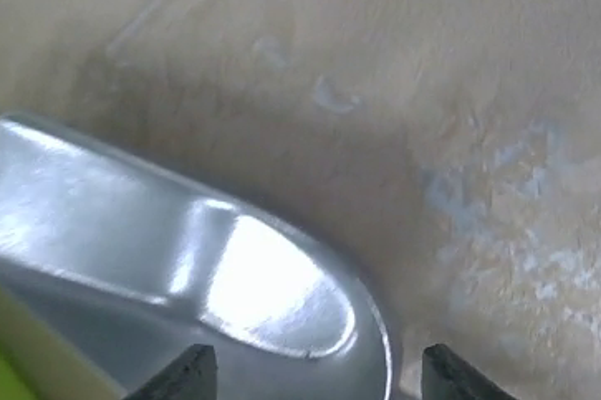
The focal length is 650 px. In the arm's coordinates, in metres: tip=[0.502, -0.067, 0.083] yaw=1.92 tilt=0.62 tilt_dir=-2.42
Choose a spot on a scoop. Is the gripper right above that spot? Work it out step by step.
Scoop: at (141, 263)
Going straight down, the gripper lands at: (368, 281)
Error right in the image ≈ -0.074 m
Error up in the image ≈ 0.004 m
Image right, in the arm's axes = (cos(yaw), sin(yaw)) = (cos(1.92), sin(1.92)) = (-0.342, 0.940)
Image up, in the arm's axes = (-sin(yaw), cos(yaw)) = (-0.940, -0.342)
Move = error right × image right + error up × image up = -0.074 × (-0.342, 0.940) + 0.004 × (-0.940, -0.342) = (0.022, -0.071) m
Goal = tip + move = (0.502, -0.067) + (0.022, -0.071) = (0.524, -0.138) m
Length of the move = √(0.022² + (-0.071)²) = 0.074 m
Lined up (within 0.02 m)? 0.074 ≥ 0.02, so no
